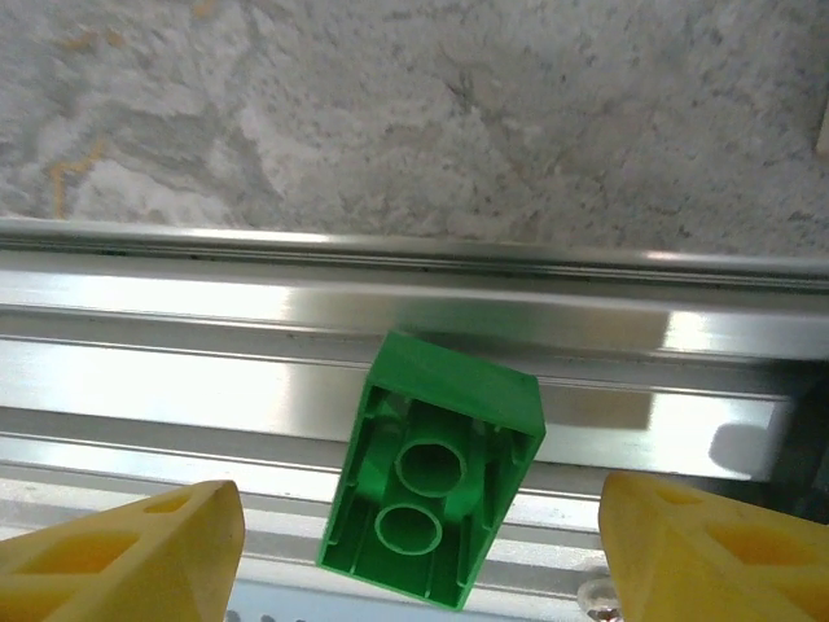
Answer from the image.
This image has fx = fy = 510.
Query: As seen in the frame, on which horizontal side of the fingertips is the aluminium rail at pixel x=194, y=324?
Result: left
Query: Would a person carrying the green lego at pixel x=434, y=486 over to the aluminium rail at pixel x=194, y=324 have to move it toward the right or the left side of the photo?
Result: left
Query: After the gripper moves 21 mm in its pointing direction, are the fingertips beyond the point level with the aluminium rail at pixel x=194, y=324? Write 1 for yes and 0 for no.
Result: 0
Query: To reach the aluminium rail at pixel x=194, y=324 in this image, which way should the green lego at pixel x=434, y=486 go vertically?
Result: up
